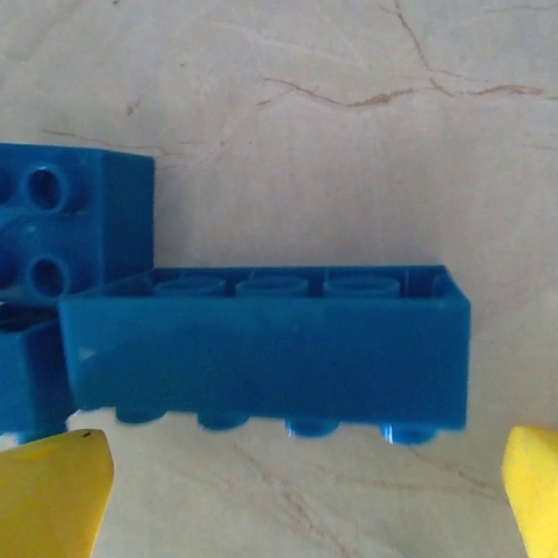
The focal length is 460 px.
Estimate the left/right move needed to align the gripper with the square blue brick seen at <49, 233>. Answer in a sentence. For the fingers to line up with the square blue brick seen at <49, 233>, the hand should shift 4.8 cm left.
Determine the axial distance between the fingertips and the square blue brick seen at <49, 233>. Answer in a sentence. The square blue brick seen at <49, 233> lies ahead of the gripper tips, along the gripper axis, by 1.2 cm.
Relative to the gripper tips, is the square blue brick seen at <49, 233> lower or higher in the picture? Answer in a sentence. In the picture, the square blue brick seen at <49, 233> appears higher than the gripper tips.
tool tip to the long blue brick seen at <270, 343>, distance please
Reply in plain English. Straight-line range from the fingertips to the long blue brick seen at <270, 343>: 3.6 cm.
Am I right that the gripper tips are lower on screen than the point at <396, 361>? Yes.
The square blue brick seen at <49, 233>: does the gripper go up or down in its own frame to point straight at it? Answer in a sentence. In the end effector's frame, the vertical direction toward the square blue brick seen at <49, 233> is up.
